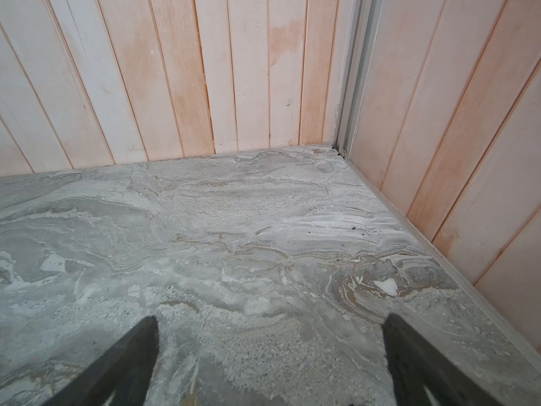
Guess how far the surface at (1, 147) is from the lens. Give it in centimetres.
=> Around 39.3 centimetres.
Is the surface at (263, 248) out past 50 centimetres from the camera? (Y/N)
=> N.
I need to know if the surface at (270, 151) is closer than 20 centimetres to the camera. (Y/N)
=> N.
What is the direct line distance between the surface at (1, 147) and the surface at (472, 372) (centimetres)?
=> Around 70.4 centimetres.
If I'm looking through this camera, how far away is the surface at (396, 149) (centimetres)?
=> Around 38.4 centimetres.
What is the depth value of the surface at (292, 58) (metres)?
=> Around 0.421 metres.
